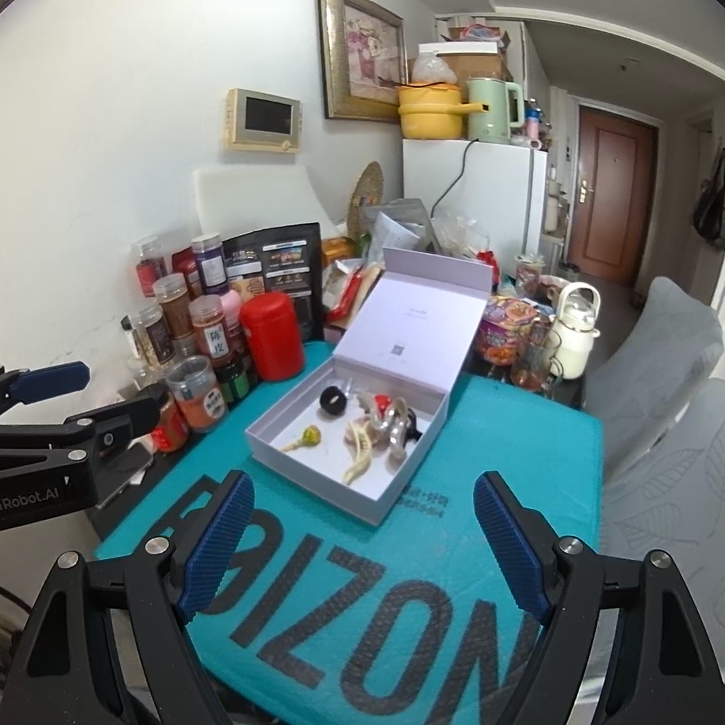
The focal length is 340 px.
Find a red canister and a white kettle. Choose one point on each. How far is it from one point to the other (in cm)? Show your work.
Red canister: at (270, 325), depth: about 58.7 cm
White kettle: at (574, 333), depth: about 55.8 cm
Difference across the image: about 56.1 cm
Depth difference = 58.7 - 55.8 = 2.9 cm
Distance = sqrt(difference across the image^2 + depth difference^2) = sqrt(56.1^2 + 2.9^2) = 56.2 cm
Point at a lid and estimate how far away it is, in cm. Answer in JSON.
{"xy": [416, 325], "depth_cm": 59.1}
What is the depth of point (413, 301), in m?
0.62
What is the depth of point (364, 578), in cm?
35.0
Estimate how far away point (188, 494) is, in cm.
44.5
